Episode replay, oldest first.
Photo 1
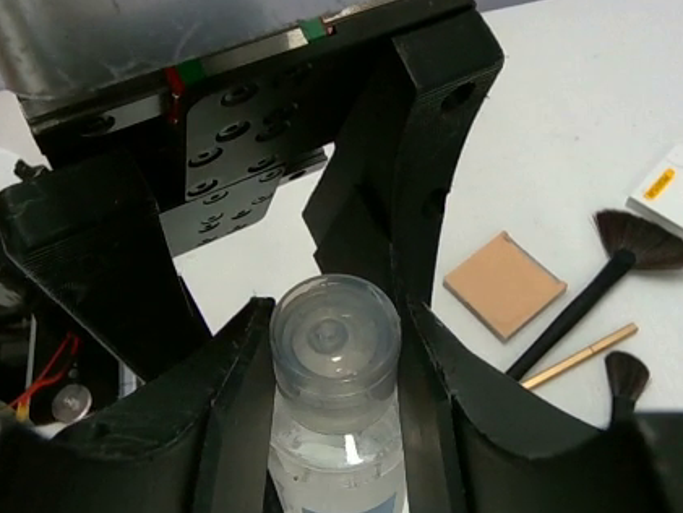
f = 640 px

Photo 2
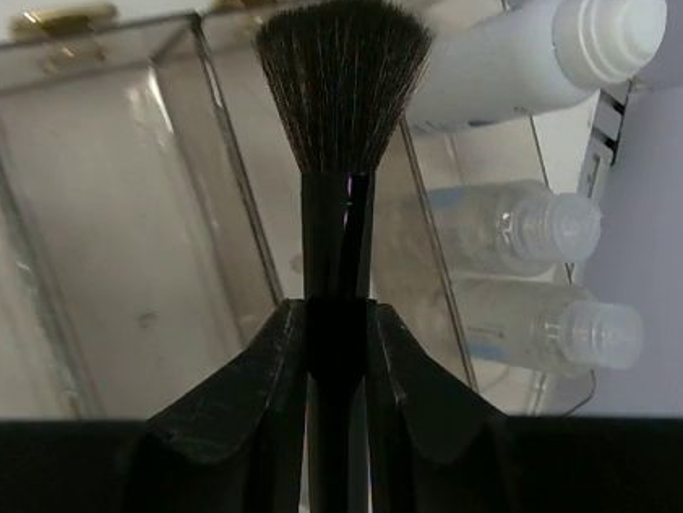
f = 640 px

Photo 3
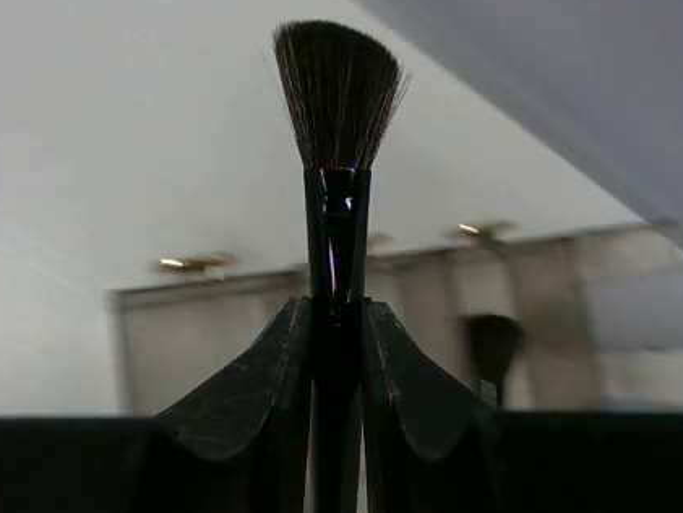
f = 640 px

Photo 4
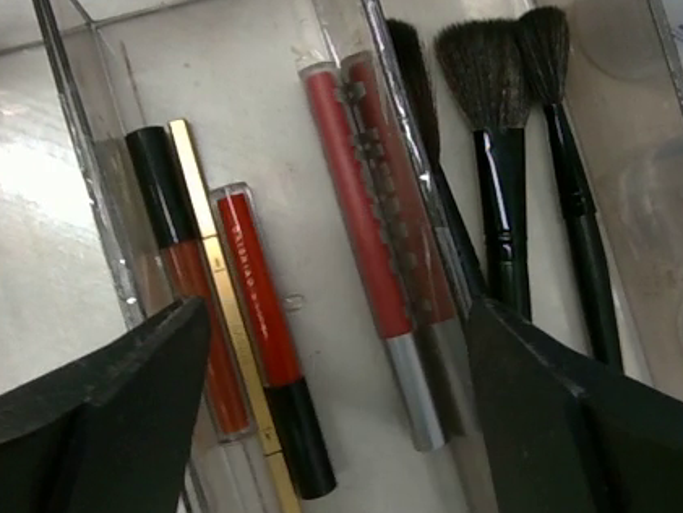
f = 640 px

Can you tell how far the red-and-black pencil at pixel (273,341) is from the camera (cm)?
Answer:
20.5 centimetres
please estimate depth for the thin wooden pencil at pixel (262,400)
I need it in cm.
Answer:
20.9 centimetres
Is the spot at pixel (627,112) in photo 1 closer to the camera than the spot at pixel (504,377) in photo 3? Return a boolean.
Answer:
false
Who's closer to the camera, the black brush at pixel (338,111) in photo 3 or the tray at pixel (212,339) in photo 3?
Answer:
the black brush
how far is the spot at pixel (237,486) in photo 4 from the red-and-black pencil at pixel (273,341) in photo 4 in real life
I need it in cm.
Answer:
5.0 centimetres
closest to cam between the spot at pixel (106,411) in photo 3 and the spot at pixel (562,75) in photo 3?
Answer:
the spot at pixel (106,411) in photo 3
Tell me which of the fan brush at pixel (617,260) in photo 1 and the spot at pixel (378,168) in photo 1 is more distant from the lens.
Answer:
the fan brush at pixel (617,260) in photo 1
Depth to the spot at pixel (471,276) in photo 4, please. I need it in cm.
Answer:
17.0 centimetres
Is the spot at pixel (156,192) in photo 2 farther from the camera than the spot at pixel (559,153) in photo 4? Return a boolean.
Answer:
true
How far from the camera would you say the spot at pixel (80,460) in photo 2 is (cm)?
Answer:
3.3 centimetres
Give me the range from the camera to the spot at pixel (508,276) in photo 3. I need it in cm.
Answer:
37.6 centimetres
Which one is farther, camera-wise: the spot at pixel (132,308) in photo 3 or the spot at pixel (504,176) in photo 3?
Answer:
the spot at pixel (504,176) in photo 3
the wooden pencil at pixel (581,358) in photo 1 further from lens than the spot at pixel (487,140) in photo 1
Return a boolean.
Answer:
false
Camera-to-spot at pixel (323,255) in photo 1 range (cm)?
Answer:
19.4 centimetres
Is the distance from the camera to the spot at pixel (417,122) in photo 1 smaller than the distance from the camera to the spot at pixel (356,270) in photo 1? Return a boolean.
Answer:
true
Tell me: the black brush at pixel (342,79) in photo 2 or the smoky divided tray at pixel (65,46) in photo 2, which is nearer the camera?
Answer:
the black brush
